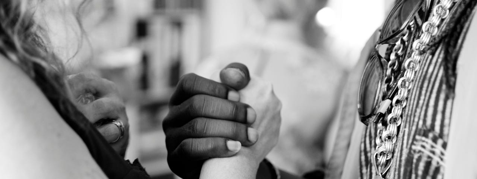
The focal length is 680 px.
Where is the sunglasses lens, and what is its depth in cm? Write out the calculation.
Pixel: (369, 87)
Edge pixels: (363, 115), (375, 57)
Apparent size = √((375 − 363)² + (115 − 57)²) = 59 px
Real size ≈ 4.8 cm
Distance = focal length × real size ÷ apparent size = 680 × 4.8 ÷ 59 = 55.3 cm
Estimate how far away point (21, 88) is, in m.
0.442
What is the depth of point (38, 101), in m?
0.448
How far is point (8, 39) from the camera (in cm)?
45.1
